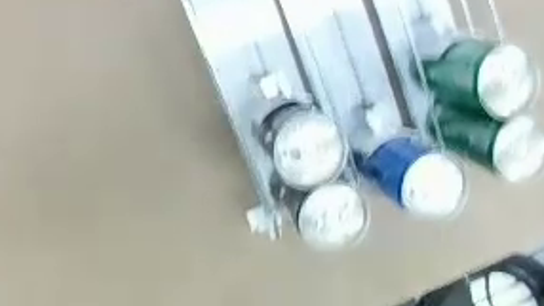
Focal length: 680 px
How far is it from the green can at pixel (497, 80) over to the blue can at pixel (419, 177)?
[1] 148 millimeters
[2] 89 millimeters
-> [2]
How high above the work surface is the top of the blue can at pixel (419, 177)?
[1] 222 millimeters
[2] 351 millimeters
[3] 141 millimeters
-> [3]
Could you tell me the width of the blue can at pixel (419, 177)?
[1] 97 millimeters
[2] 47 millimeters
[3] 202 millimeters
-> [2]
